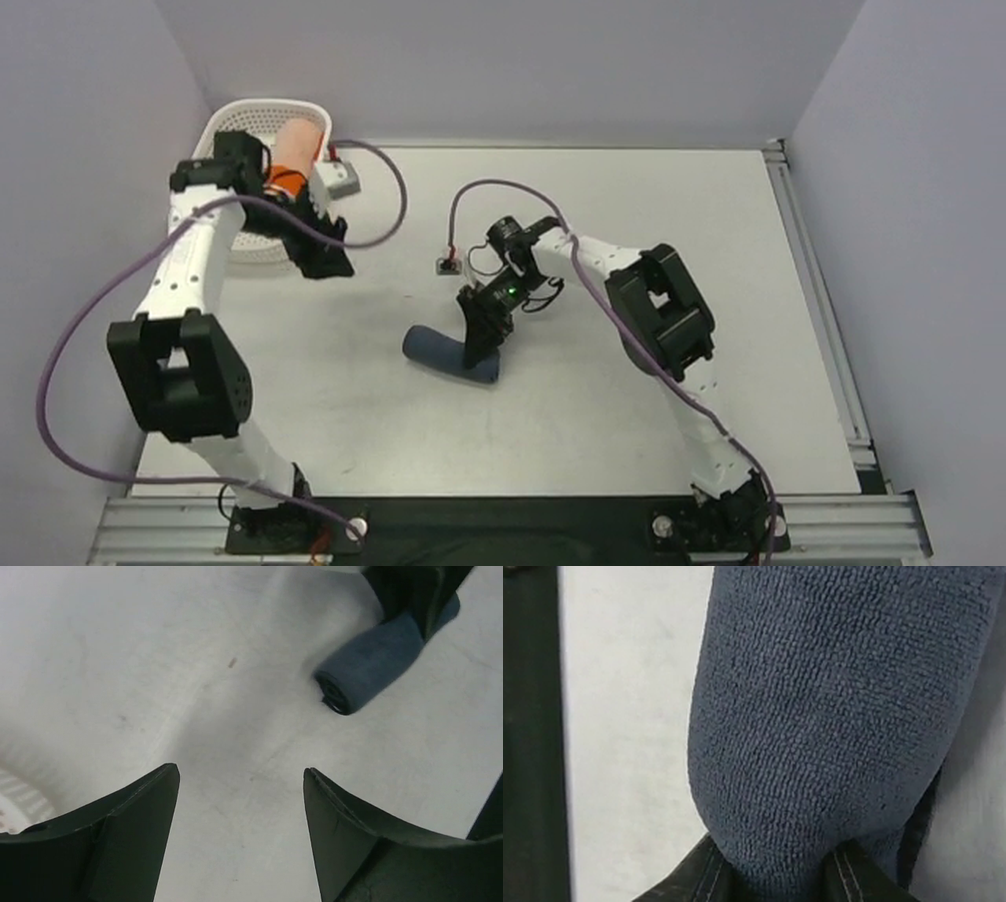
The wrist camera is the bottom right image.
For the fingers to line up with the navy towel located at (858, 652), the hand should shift 0.7 in to the right.
